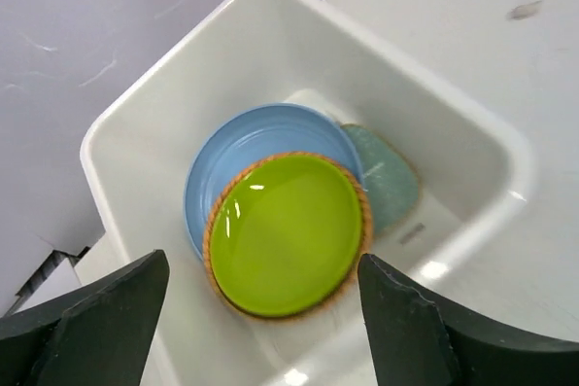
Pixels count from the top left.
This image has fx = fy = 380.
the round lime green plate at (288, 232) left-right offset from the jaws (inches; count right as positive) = 0.6
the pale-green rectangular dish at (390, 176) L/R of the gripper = right
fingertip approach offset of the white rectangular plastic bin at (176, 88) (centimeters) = 29.0
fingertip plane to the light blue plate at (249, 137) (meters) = 0.250
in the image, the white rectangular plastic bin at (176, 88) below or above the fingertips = above
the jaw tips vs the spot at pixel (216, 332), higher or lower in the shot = higher
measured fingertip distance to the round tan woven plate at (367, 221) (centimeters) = 20.1
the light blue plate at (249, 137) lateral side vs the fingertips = left
